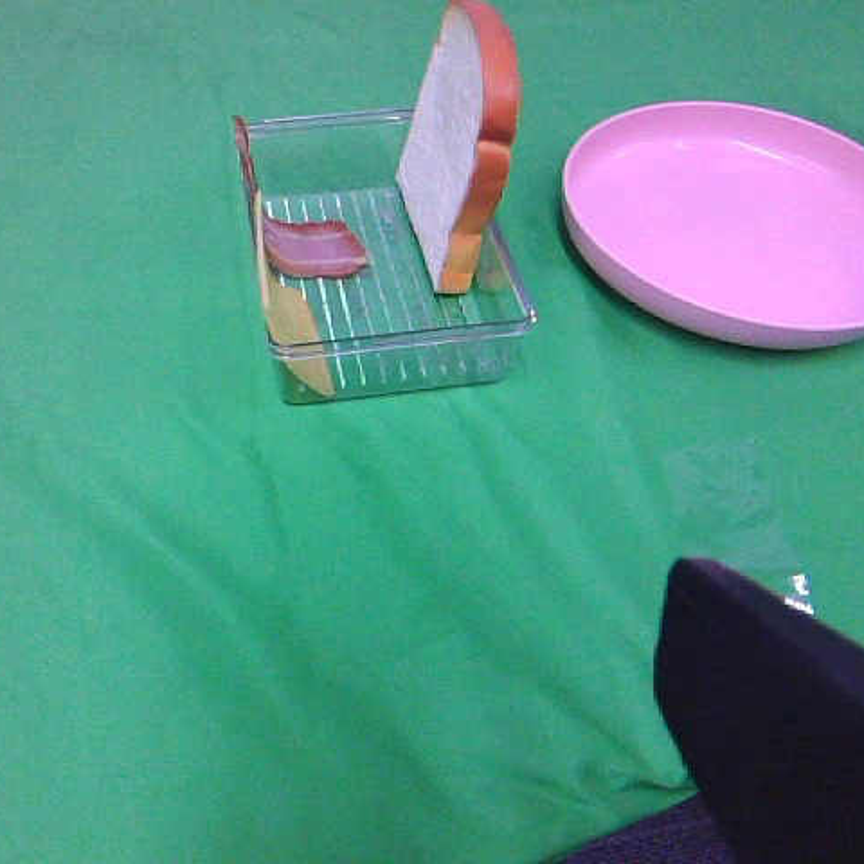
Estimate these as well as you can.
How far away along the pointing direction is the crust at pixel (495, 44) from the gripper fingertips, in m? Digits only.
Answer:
0.362
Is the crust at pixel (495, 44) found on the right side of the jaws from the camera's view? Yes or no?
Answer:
Yes.
